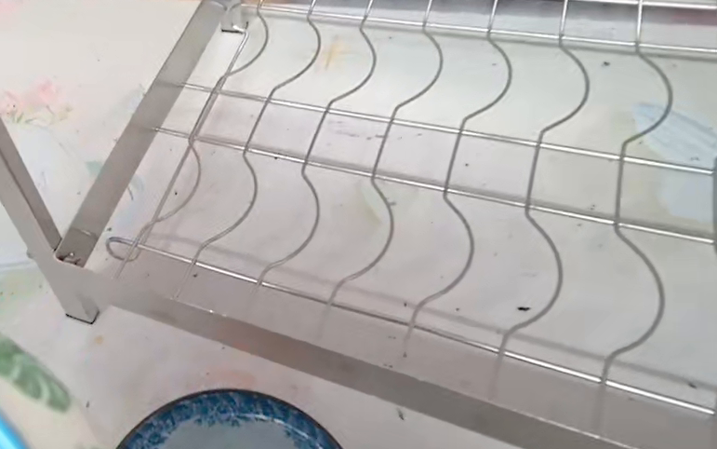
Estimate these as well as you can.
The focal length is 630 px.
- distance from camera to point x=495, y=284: 37.9 cm
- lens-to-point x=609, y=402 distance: 34.4 cm
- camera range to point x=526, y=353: 35.7 cm
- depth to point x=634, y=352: 35.9 cm
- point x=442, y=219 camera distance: 40.2 cm
